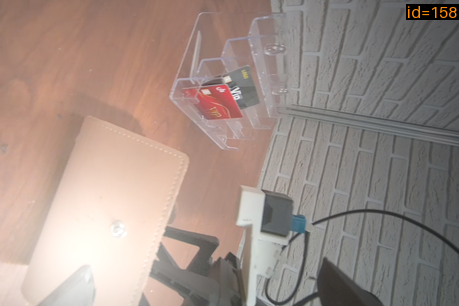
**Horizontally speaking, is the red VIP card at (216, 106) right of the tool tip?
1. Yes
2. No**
1.

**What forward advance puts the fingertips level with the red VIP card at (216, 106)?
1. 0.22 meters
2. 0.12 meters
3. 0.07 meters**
1.

